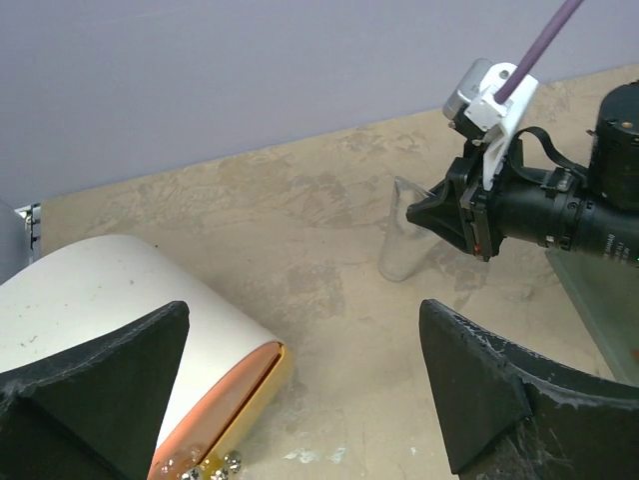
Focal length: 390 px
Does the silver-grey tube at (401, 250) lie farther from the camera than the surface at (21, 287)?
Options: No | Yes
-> Yes
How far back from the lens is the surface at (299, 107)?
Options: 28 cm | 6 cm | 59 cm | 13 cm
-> 59 cm
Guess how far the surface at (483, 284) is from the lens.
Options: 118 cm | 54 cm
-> 54 cm
